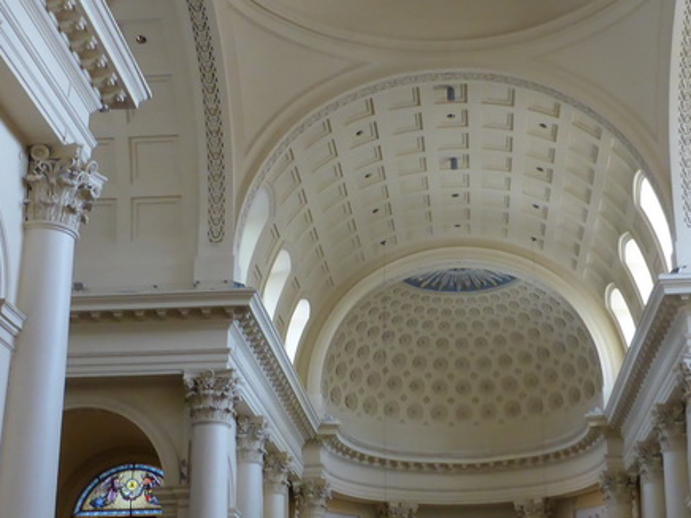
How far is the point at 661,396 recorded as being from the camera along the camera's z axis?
884 inches

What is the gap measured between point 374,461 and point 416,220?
24.8 feet

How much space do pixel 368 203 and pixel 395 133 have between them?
2828 millimetres

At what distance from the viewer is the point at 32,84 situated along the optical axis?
11.6 meters

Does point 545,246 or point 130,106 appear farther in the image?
point 545,246

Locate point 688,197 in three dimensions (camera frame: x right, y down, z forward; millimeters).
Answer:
(5890, -1061, 20425)

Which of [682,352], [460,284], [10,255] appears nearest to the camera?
[10,255]

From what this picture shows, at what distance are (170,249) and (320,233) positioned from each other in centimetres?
578

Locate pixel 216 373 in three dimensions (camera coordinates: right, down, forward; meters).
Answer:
(-2.15, 1.92, 20.70)

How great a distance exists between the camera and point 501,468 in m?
33.2

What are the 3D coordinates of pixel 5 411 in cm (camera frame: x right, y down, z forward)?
(-317, 143, 1173)

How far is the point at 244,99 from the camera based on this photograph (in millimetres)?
21628

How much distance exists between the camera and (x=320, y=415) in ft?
99.7

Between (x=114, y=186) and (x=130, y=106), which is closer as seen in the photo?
(x=130, y=106)

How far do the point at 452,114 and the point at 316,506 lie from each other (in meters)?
11.0

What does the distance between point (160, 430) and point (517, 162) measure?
9.48m

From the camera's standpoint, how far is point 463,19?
72.7 ft

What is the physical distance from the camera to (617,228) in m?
25.5

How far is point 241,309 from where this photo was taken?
829 inches

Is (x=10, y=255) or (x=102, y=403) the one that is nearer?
(x=10, y=255)

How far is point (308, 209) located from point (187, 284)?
16.0ft

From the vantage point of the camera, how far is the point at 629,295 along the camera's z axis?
2642cm

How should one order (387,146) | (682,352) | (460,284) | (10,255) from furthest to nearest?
(460,284), (387,146), (682,352), (10,255)
